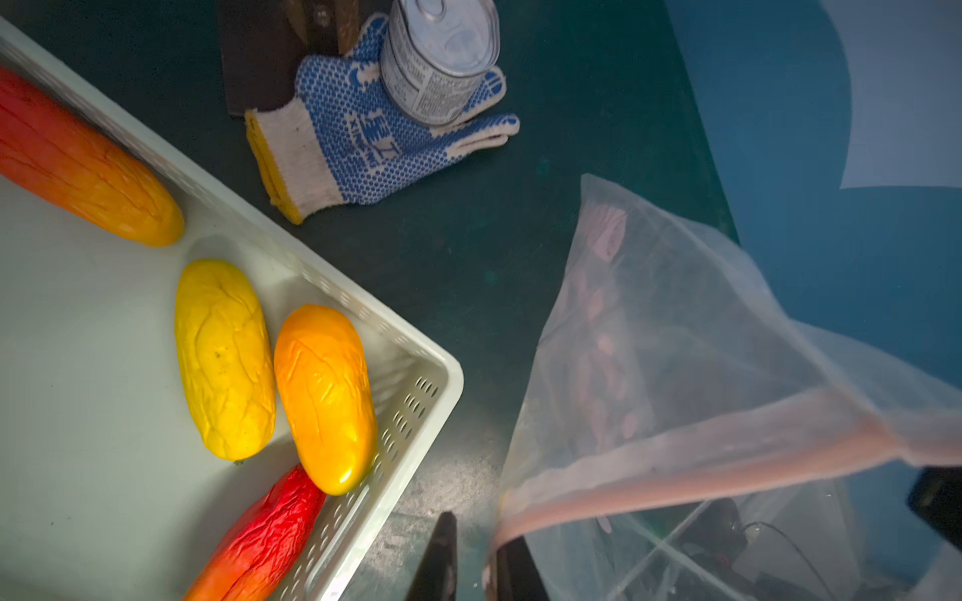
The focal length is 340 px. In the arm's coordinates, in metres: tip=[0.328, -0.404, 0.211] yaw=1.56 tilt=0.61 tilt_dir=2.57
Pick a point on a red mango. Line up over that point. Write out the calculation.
Red mango: pixel (265, 535)
Going straight down, the gripper lands at: (395, 404)
Gap right in the image ≈ -0.081 m
Gap up in the image ≈ -0.065 m
Image right, in the arm's axes = (cos(yaw), sin(yaw)) = (cos(1.56), sin(1.56)) = (0.011, 1.000)
Image up, in the arm's axes = (-sin(yaw), cos(yaw)) = (-1.000, 0.011)
Move = gap right × image right + gap up × image up = -0.081 × (0.011, 1.000) + (-0.065) × (-1.000, 0.011) = (0.064, -0.082) m
Target = tip + move = (0.328, -0.404) + (0.064, -0.082) = (0.392, -0.486) m
Distance to move = √(0.064² + (-0.082)²) = 0.104 m
Lined up before the move (within 0.02 m)? 0.104 ≥ 0.02, so no
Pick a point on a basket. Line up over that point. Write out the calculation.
Basket: pixel (416, 396)
Going straight down, the gripper lands at: (395, 404)
Gap right in the image ≈ 0.012 m
Gap up in the image ≈ 0.008 m
Image right, in the arm's axes = (cos(yaw), sin(yaw)) = (cos(1.56), sin(1.56)) = (0.011, 1.000)
Image up, in the arm's axes = (-sin(yaw), cos(yaw)) = (-1.000, 0.011)
Move = gap right × image right + gap up × image up = 0.012 × (0.011, 1.000) + 0.008 × (-1.000, 0.011) = (-0.008, 0.012) m
Target = tip + move = (0.328, -0.404) + (-0.008, 0.012) = (0.320, -0.392) m
Distance to move = √((-0.008)² + 0.012²) = 0.014 m
Lined up before the move (within 0.02 m)? 0.014 < 0.02, so yes
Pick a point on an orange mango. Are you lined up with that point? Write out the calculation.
Orange mango: pixel (325, 399)
Going straight down, the gripper lands at: (395, 404)
Gap right in the image ≈ -0.048 m
Gap up in the image ≈ 0.012 m
Image right, in the arm's axes = (cos(yaw), sin(yaw)) = (cos(1.56), sin(1.56)) = (0.011, 1.000)
Image up, in the arm's axes = (-sin(yaw), cos(yaw)) = (-1.000, 0.011)
Move = gap right × image right + gap up × image up = -0.048 × (0.011, 1.000) + 0.012 × (-1.000, 0.011) = (-0.013, -0.048) m
Target = tip + move = (0.328, -0.404) + (-0.013, -0.048) = (0.315, -0.452) m
Distance to move = √((-0.013)² + (-0.048)²) = 0.050 m
Lined up (within 0.02 m)? 0.050 ≥ 0.02, so no
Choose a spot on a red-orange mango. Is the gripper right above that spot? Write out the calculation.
Red-orange mango: pixel (77, 167)
Going straight down, the gripper lands at: (395, 404)
Gap right in the image ≈ -0.170 m
Gap up in the image ≈ 0.135 m
Image right, in the arm's axes = (cos(yaw), sin(yaw)) = (cos(1.56), sin(1.56)) = (0.011, 1.000)
Image up, in the arm's axes = (-sin(yaw), cos(yaw)) = (-1.000, 0.011)
Move = gap right × image right + gap up × image up = -0.170 × (0.011, 1.000) + 0.135 × (-1.000, 0.011) = (-0.137, -0.169) m
Target = tip + move = (0.328, -0.404) + (-0.137, -0.169) = (0.191, -0.573) m
Distance to move = √((-0.137)² + (-0.169)²) = 0.218 m
Lined up (within 0.02 m)? 0.218 ≥ 0.02, so no
